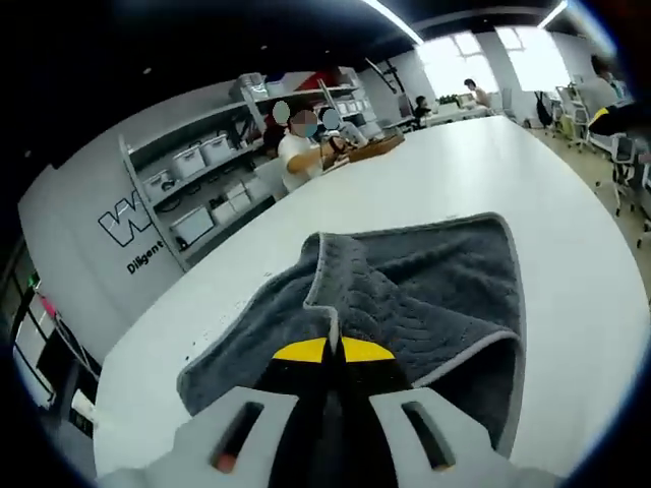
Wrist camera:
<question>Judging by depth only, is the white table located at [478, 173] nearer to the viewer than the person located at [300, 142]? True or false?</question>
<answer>true</answer>
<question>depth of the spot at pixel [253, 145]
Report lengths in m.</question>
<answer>2.134 meters, roughly.</answer>
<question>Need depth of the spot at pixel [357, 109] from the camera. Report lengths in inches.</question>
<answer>I'd say 146.2 inches.</answer>
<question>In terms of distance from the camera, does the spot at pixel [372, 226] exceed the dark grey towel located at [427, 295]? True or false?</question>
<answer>true</answer>
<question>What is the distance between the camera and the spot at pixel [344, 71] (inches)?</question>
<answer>Roughly 150.2 inches.</answer>
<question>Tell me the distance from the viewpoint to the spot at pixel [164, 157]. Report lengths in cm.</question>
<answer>181.1 centimeters.</answer>
